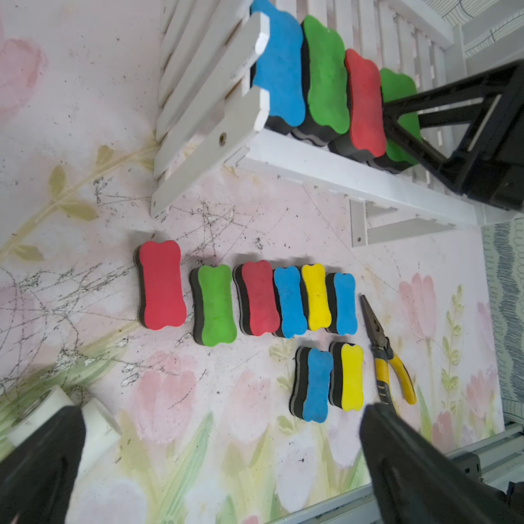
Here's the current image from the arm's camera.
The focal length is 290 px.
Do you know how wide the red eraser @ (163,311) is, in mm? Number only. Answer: 34
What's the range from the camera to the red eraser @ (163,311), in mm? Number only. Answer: 251
